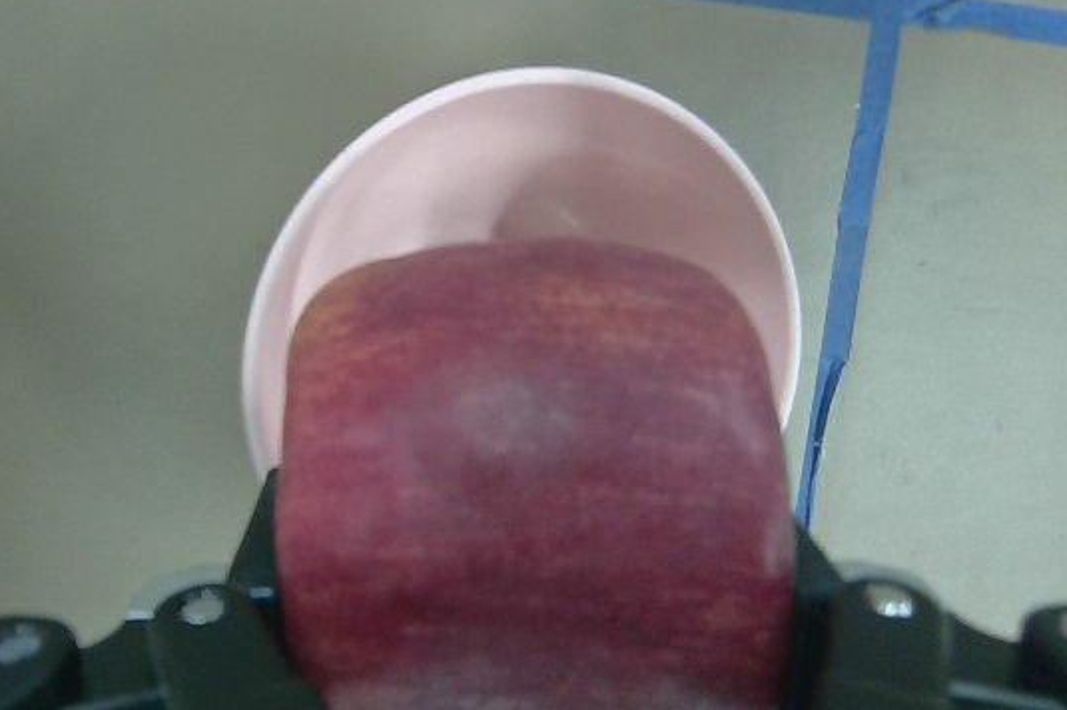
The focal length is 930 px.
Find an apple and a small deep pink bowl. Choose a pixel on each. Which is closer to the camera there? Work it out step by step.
Apple: at (537, 543), depth ≈ 10.5 cm
Small deep pink bowl: at (515, 154), depth ≈ 20.9 cm
Comparison: 10.5 < 20.9
Closer to the camera: apple
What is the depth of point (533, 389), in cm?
11.0
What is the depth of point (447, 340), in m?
0.12
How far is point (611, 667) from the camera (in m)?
0.11
